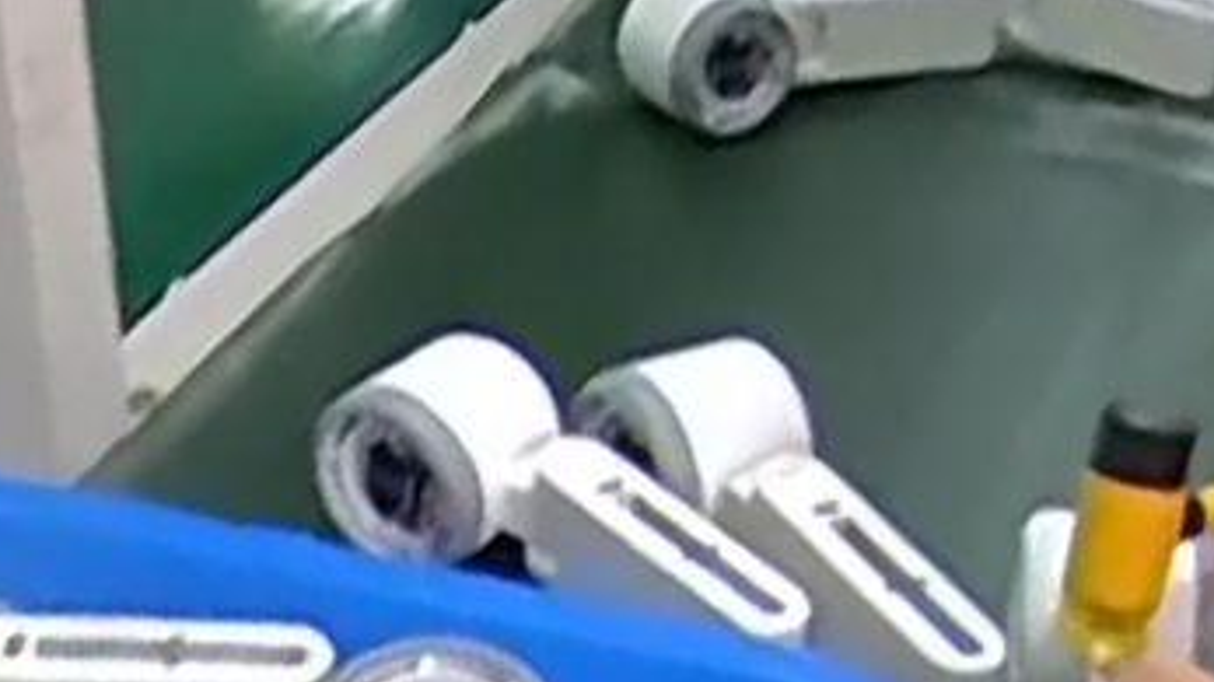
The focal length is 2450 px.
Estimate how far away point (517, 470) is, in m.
0.662
